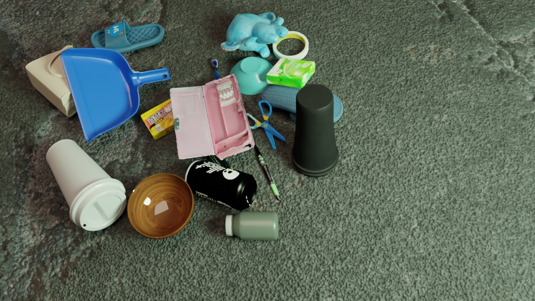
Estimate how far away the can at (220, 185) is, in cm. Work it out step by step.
Edges: (186, 170), (255, 195)
Physical size ~ 16.0 cm
Apparent size = sqrt((255 - 186)**2 + (195 - 170)**2) = 73 px
Focal length ~ 480 px
Depth = focal length * physical size / apparent size = 480 * 16.0 / 73 = 105.2 cm
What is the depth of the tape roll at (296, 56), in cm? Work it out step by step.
Edges: (272, 45), (308, 45)
Physical size ~ 9.7 cm
Apparent size = 308 - 272 = 36 px
Depth = focal length * physical size / apparent size = 480 * 9.7 / 36 = 129.3 cm
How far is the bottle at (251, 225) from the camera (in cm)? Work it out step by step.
Edges: (225, 225), (278, 226)
Physical size ~ 11.3 cm
Apparent size = sqrt((278 - 225)**2 + (226 - 225)**2) = 53 px
Depth = focal length * physical size / apparent size = 480 * 11.3 / 53 = 102.3 cm
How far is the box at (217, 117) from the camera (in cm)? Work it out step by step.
Edges: (206, 83), (224, 158)
Physical size ~ 18.5 cm
Apparent size = sqrt((224 - 206)**2 + (158 - 83)**2) = 77 px
Depth = focal length * physical size / apparent size = 480 * 18.5 / 77 = 115.3 cm
